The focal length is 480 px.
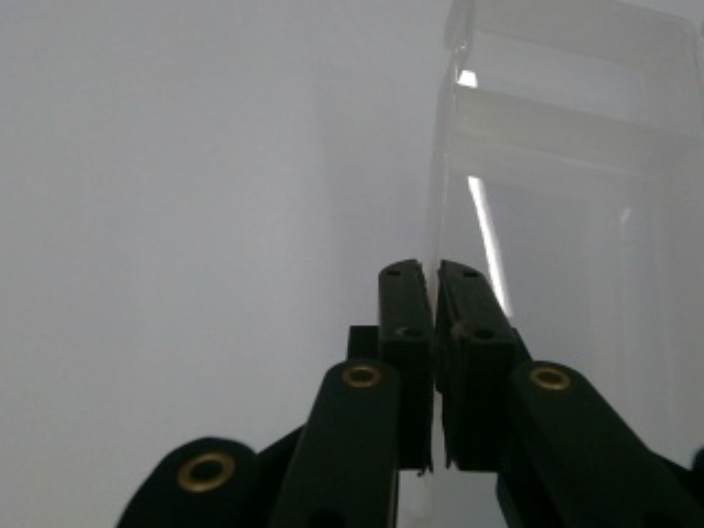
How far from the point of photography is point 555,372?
68 millimetres

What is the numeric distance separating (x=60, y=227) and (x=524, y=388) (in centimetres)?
16.8

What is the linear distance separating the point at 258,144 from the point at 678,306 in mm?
170

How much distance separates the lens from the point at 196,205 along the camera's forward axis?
178 mm

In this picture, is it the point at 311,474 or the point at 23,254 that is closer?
the point at 311,474

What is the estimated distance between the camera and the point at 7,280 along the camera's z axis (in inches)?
6.45

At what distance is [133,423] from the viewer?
0.482 ft

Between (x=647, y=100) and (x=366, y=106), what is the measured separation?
127mm

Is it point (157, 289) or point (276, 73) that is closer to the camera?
point (157, 289)

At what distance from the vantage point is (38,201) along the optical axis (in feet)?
0.580

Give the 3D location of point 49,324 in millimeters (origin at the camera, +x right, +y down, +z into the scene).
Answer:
(-97, 19, 158)

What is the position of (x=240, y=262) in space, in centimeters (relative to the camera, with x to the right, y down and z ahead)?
(-3.8, 0.0, 17.0)

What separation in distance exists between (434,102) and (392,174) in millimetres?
43

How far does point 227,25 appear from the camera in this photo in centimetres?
21.7

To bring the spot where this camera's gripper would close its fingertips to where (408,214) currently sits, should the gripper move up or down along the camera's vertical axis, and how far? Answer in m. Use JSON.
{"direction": "up", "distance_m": 0.025}

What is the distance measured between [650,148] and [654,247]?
0.046 meters

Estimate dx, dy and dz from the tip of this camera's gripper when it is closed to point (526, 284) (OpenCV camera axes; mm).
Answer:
(49, 1, 60)

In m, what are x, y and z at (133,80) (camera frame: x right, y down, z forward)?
(-0.090, -0.076, 0.202)

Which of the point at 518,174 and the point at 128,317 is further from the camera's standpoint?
the point at 518,174

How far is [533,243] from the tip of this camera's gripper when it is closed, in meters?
0.086

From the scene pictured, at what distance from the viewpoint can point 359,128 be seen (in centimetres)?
19.6

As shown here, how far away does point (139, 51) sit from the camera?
208mm

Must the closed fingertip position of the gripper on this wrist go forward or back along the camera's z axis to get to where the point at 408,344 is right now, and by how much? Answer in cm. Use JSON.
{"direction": "back", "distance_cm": 3.6}

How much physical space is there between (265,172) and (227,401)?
85mm

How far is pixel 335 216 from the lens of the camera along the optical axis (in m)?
0.179

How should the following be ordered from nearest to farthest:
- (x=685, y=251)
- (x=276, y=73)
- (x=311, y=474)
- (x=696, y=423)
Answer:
(x=311, y=474), (x=696, y=423), (x=685, y=251), (x=276, y=73)

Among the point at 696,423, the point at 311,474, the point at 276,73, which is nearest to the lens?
the point at 311,474
